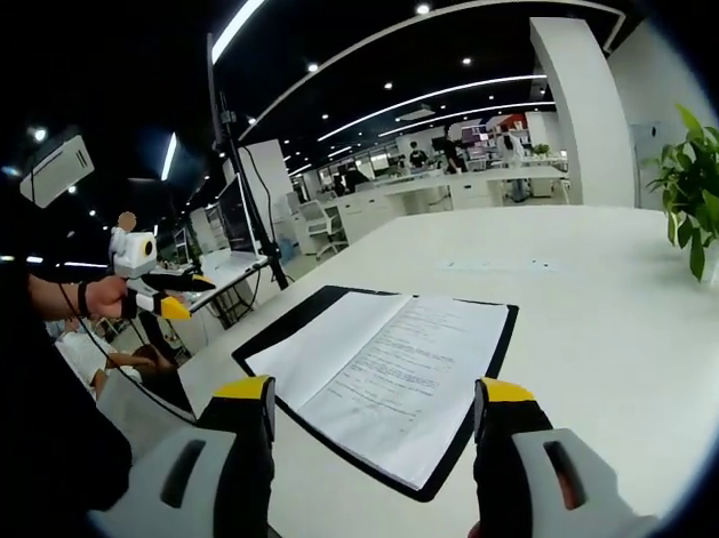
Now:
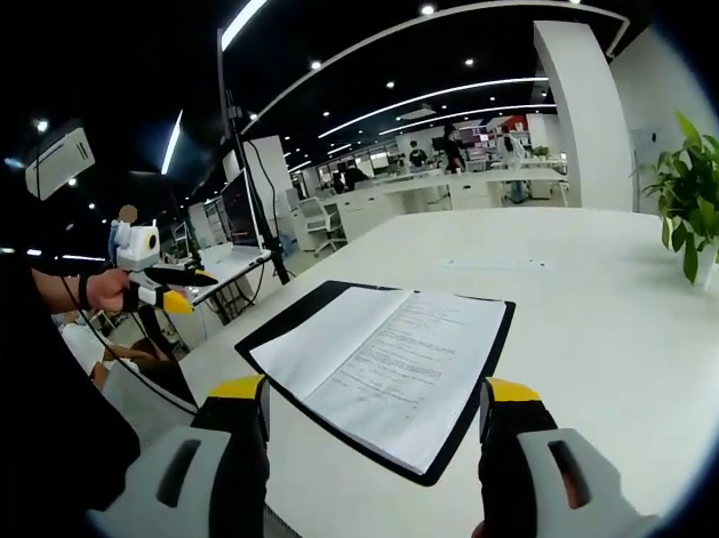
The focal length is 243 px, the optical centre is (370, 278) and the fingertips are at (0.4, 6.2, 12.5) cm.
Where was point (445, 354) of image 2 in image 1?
[444, 363]
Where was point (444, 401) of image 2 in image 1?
[443, 413]
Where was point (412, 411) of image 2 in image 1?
[408, 425]
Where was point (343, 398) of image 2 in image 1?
[338, 409]
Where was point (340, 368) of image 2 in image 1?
[335, 378]
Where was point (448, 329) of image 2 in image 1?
[447, 336]
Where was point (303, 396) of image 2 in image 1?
[297, 407]
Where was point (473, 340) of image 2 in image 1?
[474, 348]
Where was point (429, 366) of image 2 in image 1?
[426, 375]
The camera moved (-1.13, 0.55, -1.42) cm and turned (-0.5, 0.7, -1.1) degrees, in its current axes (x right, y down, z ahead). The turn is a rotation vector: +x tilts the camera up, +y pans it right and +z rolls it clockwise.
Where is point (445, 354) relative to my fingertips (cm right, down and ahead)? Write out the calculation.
Same point in image 1: (444, 363)
Lens distortion: small
Corrected for the turn = (444, 363) rotated by (0.5, -0.7, 1.1) degrees = (439, 362)
Disparity in y = 362 - 354 = 8 px, too small to triangulate
Depth: about 30.6 cm
Right of the camera: about 10.1 cm
Down from the camera: about 10.3 cm
From the fingertips = (right, down, depth) - fingertips = (10.1, 10.3, 30.6) - (0.4, 6.2, 12.5) = (9.7, 4.1, 18.1) cm
If I closed now, would that point be between the fingertips? no
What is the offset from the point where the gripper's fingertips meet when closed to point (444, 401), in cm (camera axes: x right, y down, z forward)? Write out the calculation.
Same point in image 1: (443, 413)
Lens distortion: too large to triangulate
Depth: about 23.5 cm
Right of the camera: about 8.2 cm
Down from the camera: about 13.7 cm
From the fingertips = (right, down, depth) - fingertips = (8.2, 13.7, 23.5) - (0.4, 6.2, 12.5) = (7.8, 7.5, 11.0) cm
If I closed now, would that point be between the fingertips? no
